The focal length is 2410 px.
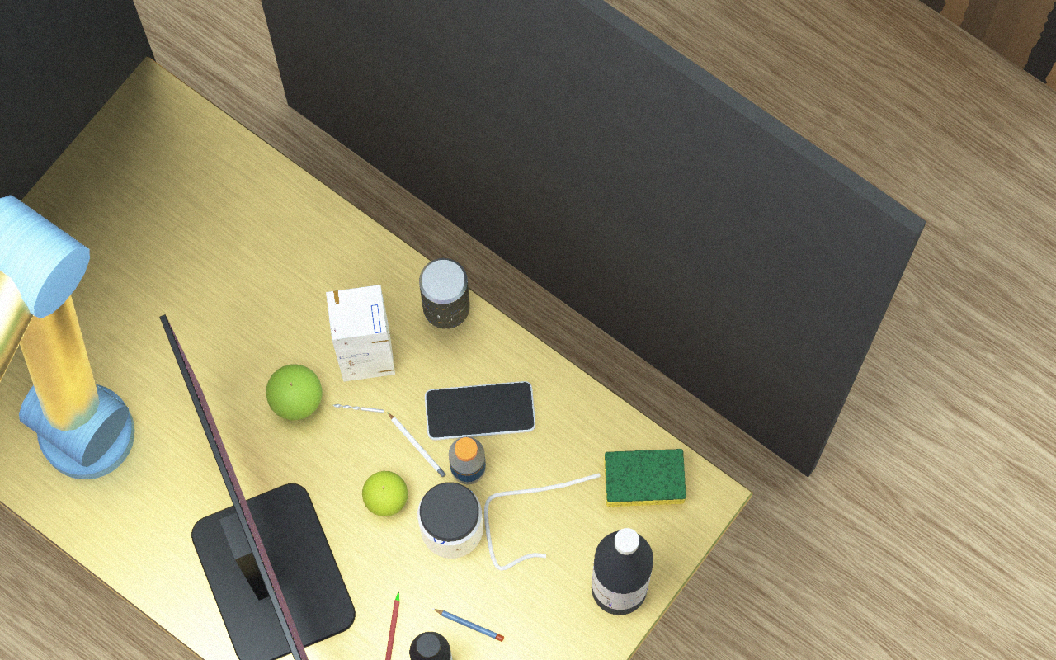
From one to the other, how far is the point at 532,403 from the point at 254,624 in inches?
19.10

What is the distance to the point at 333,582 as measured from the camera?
326.2 cm

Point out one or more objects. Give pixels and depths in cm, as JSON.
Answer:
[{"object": "pen", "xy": [470, 624], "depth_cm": 324.6}, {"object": "bottle", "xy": [621, 572], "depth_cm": 305.2}]

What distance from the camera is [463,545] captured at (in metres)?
3.215

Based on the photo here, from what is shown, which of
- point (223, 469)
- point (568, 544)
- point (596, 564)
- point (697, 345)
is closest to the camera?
point (223, 469)

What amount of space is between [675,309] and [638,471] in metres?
0.505

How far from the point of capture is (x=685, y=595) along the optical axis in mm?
3956

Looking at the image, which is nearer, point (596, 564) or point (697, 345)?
point (596, 564)

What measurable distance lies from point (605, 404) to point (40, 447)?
2.548ft

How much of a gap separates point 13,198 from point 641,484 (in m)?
0.973

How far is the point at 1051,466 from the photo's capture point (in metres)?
4.018

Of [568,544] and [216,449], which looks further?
[568,544]

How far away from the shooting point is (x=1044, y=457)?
13.196 ft

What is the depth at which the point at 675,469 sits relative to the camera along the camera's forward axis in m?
3.282

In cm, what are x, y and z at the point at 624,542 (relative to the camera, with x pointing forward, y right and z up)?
(298.0, 11.9, -26.3)

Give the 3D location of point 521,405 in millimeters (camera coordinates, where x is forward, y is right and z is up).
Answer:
(3336, -9, -104)

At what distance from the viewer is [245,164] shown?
11.328 ft

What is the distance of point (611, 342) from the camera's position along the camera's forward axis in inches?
160.82
